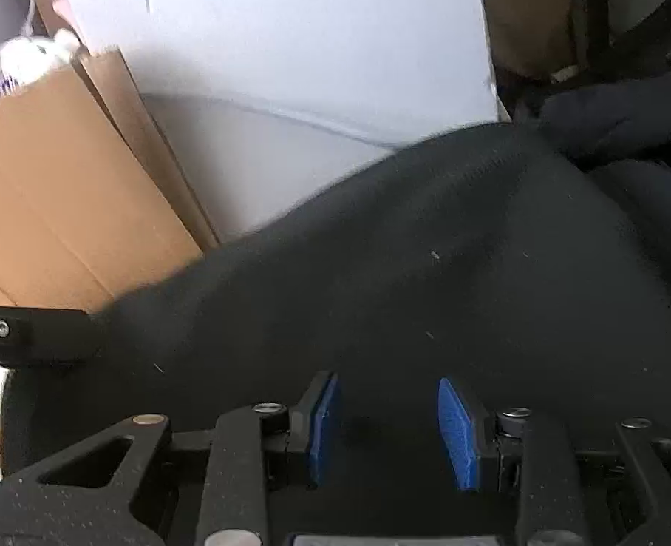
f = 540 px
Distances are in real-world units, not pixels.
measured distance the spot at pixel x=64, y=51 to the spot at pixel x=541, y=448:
409 millimetres
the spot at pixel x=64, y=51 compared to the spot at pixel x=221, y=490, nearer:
The spot at pixel x=221, y=490
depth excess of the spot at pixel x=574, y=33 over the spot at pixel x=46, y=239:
85 millimetres
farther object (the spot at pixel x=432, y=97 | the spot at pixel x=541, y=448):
The spot at pixel x=432, y=97
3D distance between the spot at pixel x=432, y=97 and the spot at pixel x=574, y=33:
253 millimetres
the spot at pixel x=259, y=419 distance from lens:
91 millimetres
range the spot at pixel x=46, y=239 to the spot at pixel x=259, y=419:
351 millimetres
